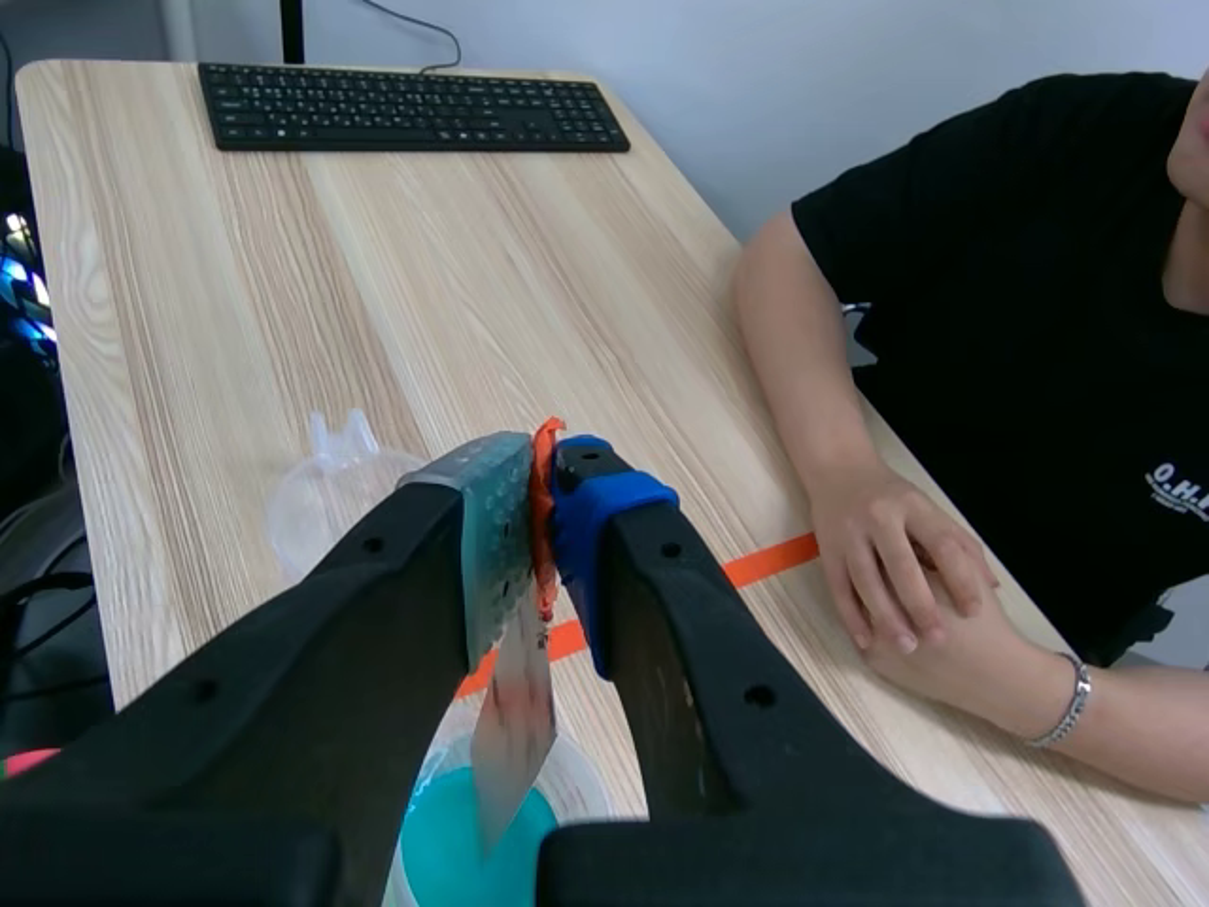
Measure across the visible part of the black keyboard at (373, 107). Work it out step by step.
Physical size ≈ 40.6 cm
Edge pixels: (208, 107), (609, 109)
Size in pixels = √((609 − 208)² + (109 − 107)²) = 401 px
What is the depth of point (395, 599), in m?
0.084
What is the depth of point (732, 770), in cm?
5.9
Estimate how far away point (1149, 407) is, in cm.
52.3
